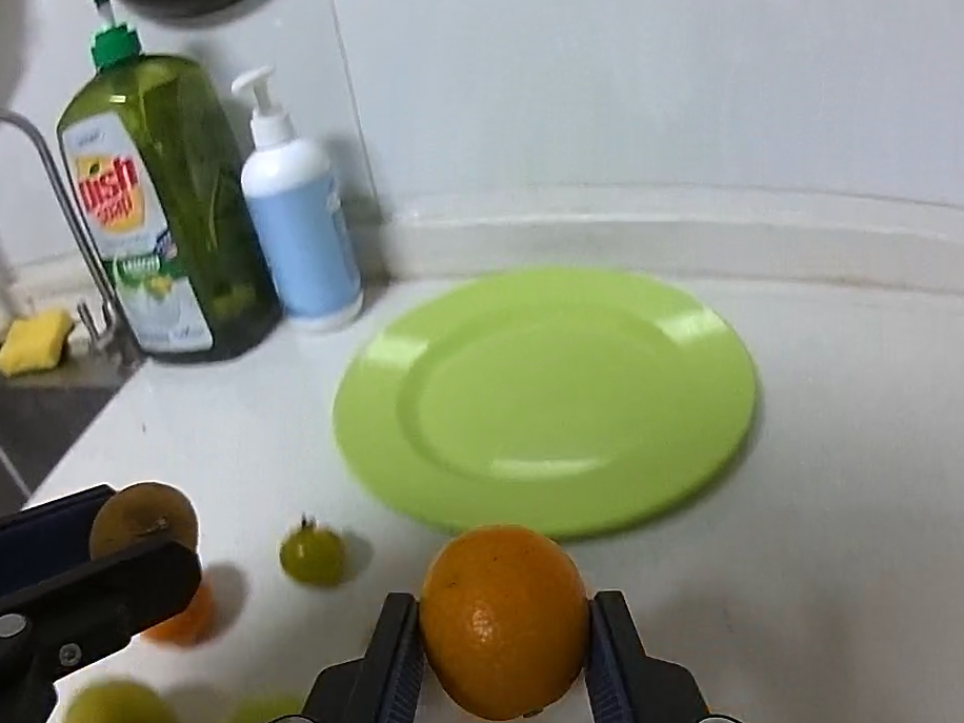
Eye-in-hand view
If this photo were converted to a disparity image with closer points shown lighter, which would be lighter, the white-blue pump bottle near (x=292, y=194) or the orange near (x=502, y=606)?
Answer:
the orange
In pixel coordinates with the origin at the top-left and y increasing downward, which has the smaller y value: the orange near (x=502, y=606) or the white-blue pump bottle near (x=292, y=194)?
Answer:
the white-blue pump bottle
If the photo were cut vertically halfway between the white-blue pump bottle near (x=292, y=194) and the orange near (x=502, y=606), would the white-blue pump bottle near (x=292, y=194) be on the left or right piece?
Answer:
left
